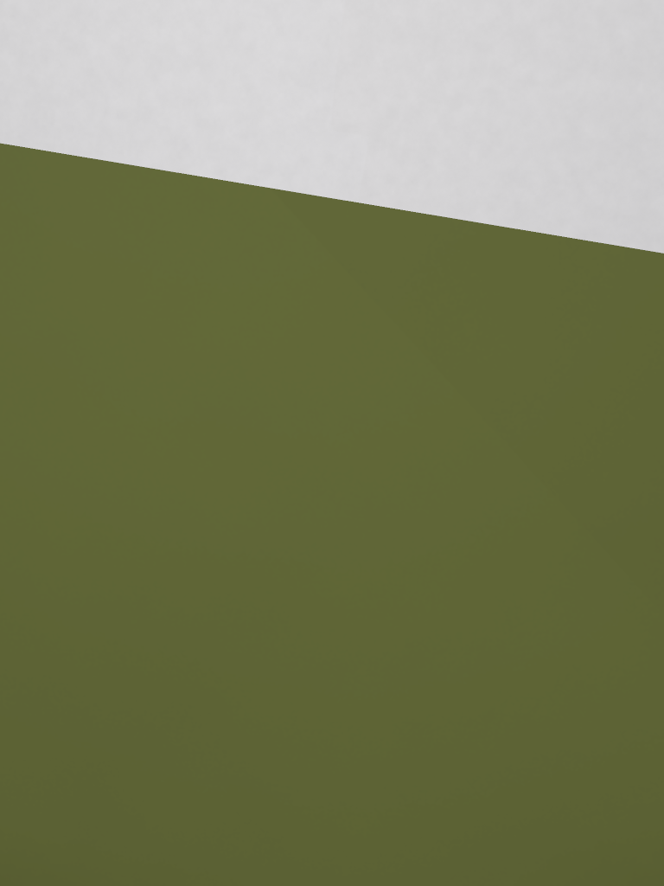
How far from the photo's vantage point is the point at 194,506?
15.6 centimetres

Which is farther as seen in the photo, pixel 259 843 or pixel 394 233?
pixel 259 843

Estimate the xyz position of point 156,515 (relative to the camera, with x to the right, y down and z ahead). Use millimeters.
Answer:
(-31, 13, 157)

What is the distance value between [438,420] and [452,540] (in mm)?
22

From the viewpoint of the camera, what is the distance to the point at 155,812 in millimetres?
169

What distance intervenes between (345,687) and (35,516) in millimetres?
65

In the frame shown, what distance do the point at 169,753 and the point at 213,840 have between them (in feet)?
0.07

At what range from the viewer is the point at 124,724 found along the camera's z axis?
0.17m

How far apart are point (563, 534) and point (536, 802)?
53 millimetres

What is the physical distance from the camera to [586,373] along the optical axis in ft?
0.48

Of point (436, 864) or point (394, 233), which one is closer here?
point (394, 233)

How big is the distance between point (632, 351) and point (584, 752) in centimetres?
7.4

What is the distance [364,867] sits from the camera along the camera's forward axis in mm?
170

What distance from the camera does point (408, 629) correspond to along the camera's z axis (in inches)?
6.25

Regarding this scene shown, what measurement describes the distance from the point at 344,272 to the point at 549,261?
0.03 metres

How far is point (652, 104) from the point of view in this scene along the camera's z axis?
297.7cm

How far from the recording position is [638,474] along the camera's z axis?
151mm

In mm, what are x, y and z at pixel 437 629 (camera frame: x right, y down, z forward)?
(19, 34, 158)

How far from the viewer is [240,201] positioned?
0.14m

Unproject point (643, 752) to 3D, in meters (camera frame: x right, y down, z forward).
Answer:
(0.058, 0.057, 0.162)
